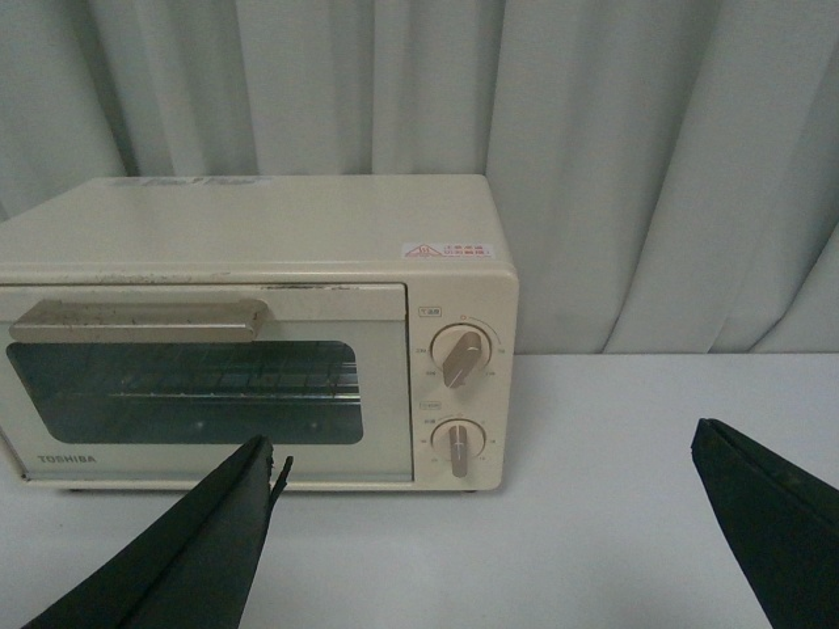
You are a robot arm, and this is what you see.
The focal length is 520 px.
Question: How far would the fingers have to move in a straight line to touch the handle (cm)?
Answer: That's about 24.5 cm.

